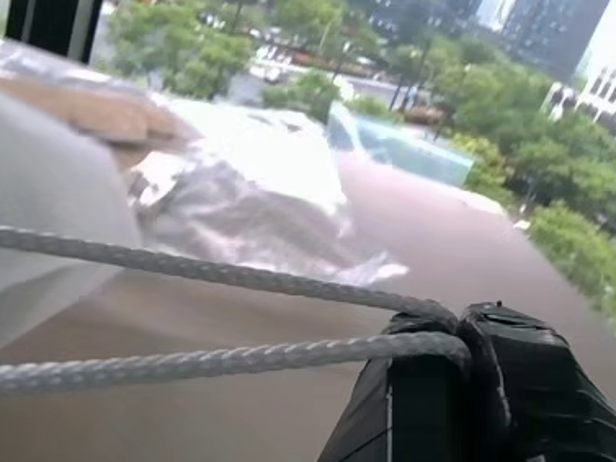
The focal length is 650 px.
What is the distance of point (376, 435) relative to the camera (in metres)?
0.064

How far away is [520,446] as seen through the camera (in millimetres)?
60

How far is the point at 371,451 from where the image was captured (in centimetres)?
6.3

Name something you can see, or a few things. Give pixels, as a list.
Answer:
- doubled cord [165,260]

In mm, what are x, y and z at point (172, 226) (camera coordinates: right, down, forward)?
(-64, -2, 317)

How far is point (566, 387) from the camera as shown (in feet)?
0.220

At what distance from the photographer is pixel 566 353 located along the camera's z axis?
0.239ft

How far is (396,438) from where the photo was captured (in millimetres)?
62

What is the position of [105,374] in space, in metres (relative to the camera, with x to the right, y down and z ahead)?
(-0.021, 0.015, 0.071)

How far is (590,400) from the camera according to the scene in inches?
2.58

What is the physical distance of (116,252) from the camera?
83 millimetres
